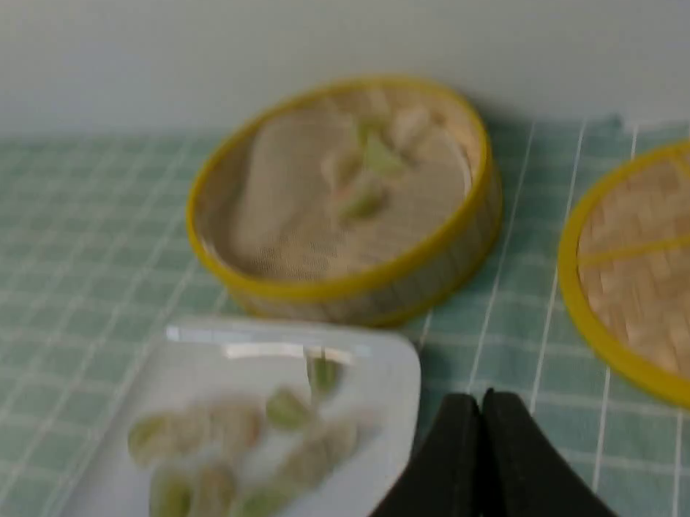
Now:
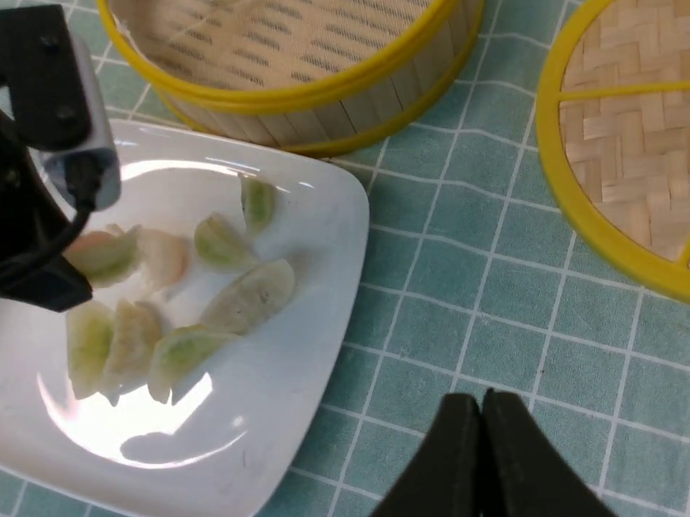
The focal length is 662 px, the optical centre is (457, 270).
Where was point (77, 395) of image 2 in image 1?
out of view
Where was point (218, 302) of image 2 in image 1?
[286, 464]
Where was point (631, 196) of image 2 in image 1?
[653, 332]
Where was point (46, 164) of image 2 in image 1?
moved
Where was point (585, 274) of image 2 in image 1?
[624, 403]
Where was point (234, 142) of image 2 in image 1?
[302, 324]
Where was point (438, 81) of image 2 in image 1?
[473, 259]
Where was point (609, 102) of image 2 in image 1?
[621, 259]
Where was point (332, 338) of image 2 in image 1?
hidden
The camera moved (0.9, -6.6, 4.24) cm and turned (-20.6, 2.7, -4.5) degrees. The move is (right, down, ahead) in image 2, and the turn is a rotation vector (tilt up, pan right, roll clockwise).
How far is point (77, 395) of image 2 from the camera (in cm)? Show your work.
Same point in image 1: out of view, so can't triangulate
Estimated depth ≈ 42.0 cm
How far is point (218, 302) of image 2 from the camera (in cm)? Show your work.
Same point in image 1: (286, 464)
Lens distortion: small
Without the rotation = (286, 464) rotated by (20.6, -2.7, 4.5) degrees = (253, 207)
Parallax in y = 207 − 302 = -95 px
Pixels from centre = 207 − 270 = -63 px
Depth = (focal length × move down − pixels from centre × move ahead) / parallax = (662 × (-6.6) − (-63) × 4.24) / (-95) = (-4369.2 − (-267.12)) / (-95) = -4102.08 / (-95) = 43.2 cm
